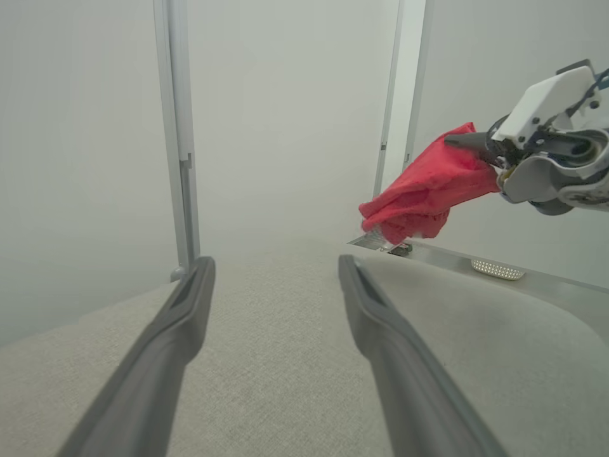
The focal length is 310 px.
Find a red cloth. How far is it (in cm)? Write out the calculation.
Location: (446, 178)
Edges: (381, 227), (478, 157)
Apparent span = sqrt((478 - 381)^2 + (227 - 157)^2) = 120 px
Real span: about 14.7 cm
Depth = focal length * real span / apparent span = 310 * 14.7 / 120 = 38.0 cm
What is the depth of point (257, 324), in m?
0.32
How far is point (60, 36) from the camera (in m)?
0.46
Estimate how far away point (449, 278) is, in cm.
44.4
